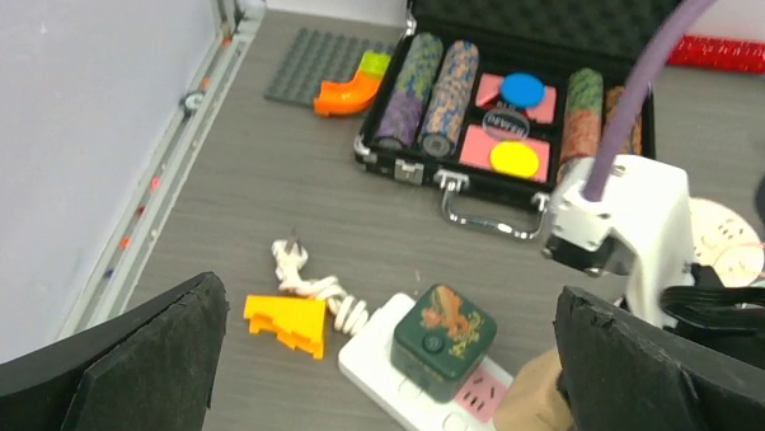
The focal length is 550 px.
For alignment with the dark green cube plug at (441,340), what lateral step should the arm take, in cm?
right 3.0 cm
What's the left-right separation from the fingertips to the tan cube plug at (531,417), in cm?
right 8.0 cm
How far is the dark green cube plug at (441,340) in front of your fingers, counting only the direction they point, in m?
about 0.099 m
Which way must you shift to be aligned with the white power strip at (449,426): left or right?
right
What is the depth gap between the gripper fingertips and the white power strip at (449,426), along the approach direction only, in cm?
about 6.3 cm
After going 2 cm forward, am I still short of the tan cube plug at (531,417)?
yes
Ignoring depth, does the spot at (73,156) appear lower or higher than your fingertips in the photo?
higher
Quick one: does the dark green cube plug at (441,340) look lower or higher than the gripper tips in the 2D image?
lower
